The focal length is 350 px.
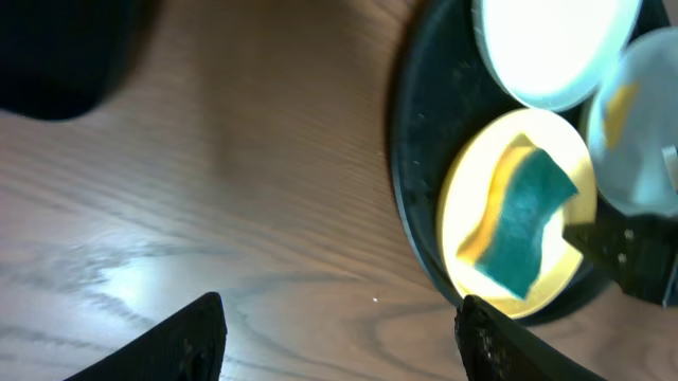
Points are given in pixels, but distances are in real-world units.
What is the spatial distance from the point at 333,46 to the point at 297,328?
8.10 inches

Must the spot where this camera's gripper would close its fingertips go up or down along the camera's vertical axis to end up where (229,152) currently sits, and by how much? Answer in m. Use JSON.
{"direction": "up", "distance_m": 0.058}

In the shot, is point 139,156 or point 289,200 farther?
point 289,200

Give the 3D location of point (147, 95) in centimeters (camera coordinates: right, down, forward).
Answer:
(-11.3, -5.6, 19.9)

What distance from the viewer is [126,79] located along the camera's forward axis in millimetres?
194

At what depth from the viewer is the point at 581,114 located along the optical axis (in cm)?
33.1

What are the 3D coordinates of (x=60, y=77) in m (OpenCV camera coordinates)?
(-0.149, -0.060, 0.181)

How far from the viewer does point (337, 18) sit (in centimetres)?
23.7

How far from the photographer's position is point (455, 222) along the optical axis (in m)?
0.280

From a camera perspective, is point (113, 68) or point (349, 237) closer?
point (113, 68)

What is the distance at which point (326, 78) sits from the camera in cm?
23.9

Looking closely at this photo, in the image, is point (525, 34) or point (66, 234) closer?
point (66, 234)

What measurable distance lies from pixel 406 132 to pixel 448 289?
0.438 ft

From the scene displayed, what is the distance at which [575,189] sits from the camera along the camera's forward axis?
0.968 feet

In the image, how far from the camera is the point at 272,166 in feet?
0.764

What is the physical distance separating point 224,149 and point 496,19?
0.737ft

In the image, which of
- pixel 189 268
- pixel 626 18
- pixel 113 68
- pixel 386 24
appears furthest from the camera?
pixel 626 18

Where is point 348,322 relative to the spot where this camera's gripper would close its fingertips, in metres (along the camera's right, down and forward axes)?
(0.006, 0.070, 0.177)

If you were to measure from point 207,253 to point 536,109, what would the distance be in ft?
0.920

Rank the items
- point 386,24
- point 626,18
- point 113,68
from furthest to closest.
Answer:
1. point 626,18
2. point 386,24
3. point 113,68

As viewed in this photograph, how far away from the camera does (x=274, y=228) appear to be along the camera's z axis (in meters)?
0.239

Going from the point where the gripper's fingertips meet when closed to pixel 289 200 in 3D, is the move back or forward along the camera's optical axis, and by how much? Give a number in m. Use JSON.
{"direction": "forward", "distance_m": 0.145}

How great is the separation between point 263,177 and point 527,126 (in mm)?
223

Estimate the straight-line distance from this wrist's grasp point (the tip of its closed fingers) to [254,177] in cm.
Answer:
15.2

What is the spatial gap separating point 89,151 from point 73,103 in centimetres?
2.7

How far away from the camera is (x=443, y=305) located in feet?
1.010

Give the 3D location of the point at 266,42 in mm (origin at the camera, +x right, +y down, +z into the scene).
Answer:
(-49, -96, 221)
